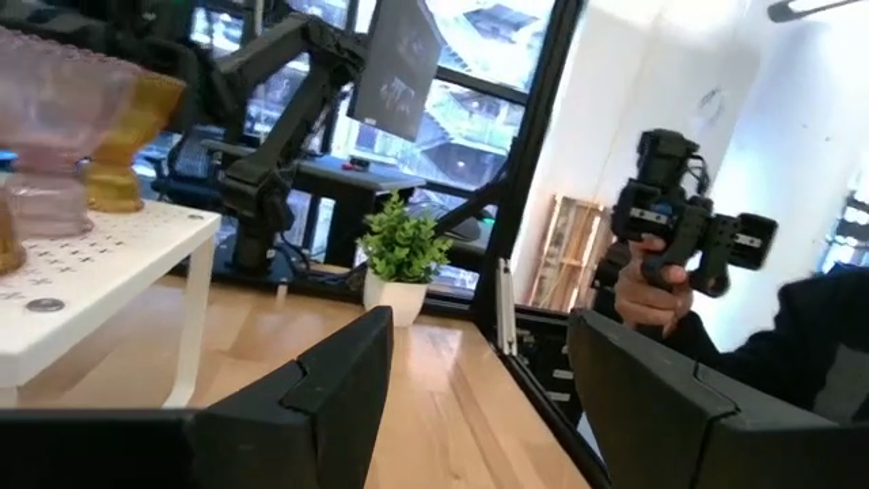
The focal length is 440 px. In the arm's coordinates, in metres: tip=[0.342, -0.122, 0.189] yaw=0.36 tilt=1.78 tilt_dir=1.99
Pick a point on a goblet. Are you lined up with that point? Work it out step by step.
Goblet: at (113, 182)
Where the gripper would land, going straight down: below the image
Offset right in the image ~ -0.223 m
Offset up in the image ~ 0.176 m
Image right, in the arm's axes = (cos(yaw), sin(yaw)) = (cos(0.36), sin(0.36)) = (0.936, 0.352)
Image up, in the arm's axes = (-sin(yaw), cos(yaw)) = (-0.352, 0.936)
Move = offset right * image right + offset up * image up = -0.223 * (0.936, 0.352) + 0.176 * (-0.352, 0.936) = (-0.271, 0.086) m
Goal = tip + move = (0.342, -0.122) + (-0.271, 0.086) = (0.071, -0.036) m
Distance to move = sqrt((-0.271)**2 + 0.086**2) = 0.284 m
Lined up (within 0.02 m)? 0.284 >= 0.02, so no
